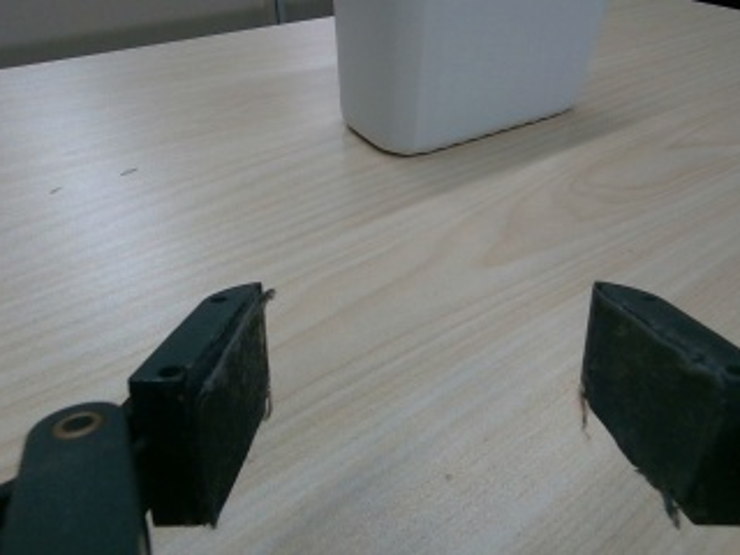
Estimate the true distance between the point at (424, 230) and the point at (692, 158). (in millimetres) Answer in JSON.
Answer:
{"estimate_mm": 166}
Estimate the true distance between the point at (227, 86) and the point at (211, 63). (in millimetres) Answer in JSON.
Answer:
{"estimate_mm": 51}
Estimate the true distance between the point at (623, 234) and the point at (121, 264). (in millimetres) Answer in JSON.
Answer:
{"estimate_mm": 203}
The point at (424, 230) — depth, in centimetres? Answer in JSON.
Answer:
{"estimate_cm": 21.2}
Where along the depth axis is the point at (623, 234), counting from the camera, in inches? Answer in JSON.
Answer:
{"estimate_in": 8.3}
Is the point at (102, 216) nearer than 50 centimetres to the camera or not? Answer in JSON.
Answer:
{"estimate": true}
